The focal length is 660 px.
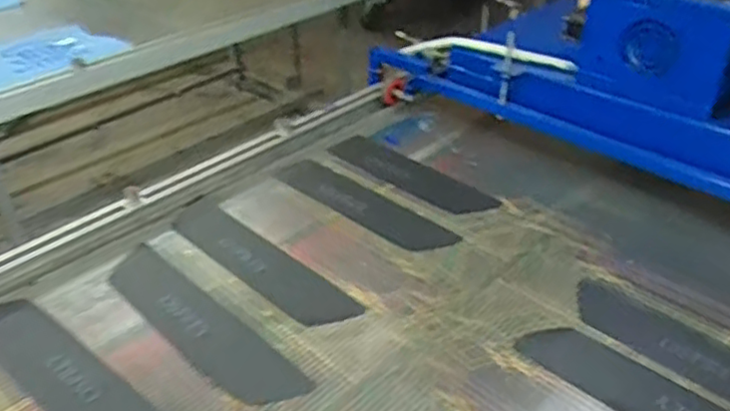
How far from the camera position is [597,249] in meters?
1.218

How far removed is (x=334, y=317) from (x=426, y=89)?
2.552 feet

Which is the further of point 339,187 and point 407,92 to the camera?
point 407,92

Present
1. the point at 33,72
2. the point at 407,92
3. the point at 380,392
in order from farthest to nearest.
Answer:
the point at 33,72 > the point at 407,92 > the point at 380,392

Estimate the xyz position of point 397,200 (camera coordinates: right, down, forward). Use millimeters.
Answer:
(66, -11, 1352)

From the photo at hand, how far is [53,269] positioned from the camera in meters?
1.220

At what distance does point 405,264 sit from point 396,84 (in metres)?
0.644

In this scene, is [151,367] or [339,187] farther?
[339,187]

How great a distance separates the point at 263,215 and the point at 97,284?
0.329 metres

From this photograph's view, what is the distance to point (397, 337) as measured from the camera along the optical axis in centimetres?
103.3

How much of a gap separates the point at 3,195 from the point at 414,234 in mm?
1482

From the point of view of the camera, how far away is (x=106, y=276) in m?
1.180

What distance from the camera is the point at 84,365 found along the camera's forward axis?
3.297ft

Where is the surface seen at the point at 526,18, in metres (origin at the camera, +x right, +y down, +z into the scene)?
(0.505, -0.586, 2.083)

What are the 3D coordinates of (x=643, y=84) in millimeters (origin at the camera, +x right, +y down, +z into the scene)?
(563, -245, 1342)

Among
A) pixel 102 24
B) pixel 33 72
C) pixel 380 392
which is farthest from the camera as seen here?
pixel 102 24

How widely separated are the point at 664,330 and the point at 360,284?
49.6 cm

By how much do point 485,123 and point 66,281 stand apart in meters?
0.964

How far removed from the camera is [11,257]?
1.214m

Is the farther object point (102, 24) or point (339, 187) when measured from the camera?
point (102, 24)

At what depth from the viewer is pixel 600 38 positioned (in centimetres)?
137.3

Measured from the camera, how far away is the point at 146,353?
1.028 m

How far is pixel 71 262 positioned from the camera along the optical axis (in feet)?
4.032
